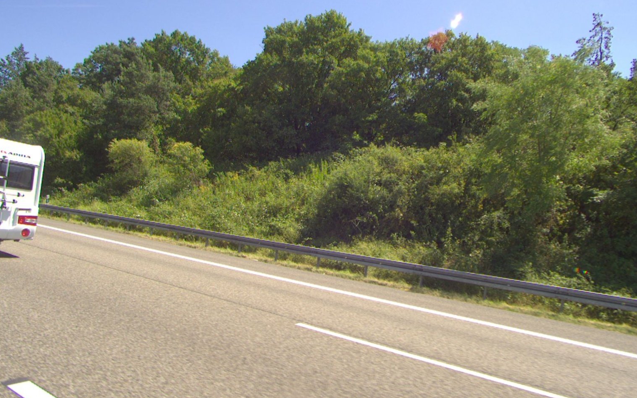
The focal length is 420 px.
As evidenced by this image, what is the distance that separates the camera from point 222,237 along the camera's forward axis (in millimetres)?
17684

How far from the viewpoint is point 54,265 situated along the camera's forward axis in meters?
9.05

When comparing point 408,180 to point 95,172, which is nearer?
point 408,180

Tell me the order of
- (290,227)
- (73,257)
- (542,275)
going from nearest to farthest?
1. (73,257)
2. (542,275)
3. (290,227)

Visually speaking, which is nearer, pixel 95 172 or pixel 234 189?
pixel 234 189

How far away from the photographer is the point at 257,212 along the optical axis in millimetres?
22165

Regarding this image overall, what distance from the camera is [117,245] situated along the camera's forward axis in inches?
585

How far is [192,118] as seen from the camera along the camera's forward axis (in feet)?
126

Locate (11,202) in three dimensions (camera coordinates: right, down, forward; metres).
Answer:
(-4.84, 0.06, 6.74)

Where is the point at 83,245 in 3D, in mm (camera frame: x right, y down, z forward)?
(-7511, 1462, 13451)

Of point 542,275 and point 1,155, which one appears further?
point 542,275

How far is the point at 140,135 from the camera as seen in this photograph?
116ft

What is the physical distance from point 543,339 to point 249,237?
1405cm

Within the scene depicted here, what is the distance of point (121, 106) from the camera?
3565 centimetres

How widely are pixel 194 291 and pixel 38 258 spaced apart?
174 inches

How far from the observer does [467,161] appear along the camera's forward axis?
20.4 metres

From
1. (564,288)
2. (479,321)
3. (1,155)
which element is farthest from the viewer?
(564,288)

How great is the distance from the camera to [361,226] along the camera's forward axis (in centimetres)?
1923

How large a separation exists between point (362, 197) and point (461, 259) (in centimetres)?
580

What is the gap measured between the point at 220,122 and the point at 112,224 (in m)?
14.2

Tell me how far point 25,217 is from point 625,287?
53.1ft

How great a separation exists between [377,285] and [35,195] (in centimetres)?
929

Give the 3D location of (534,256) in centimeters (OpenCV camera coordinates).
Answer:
(792, 204, 1486)
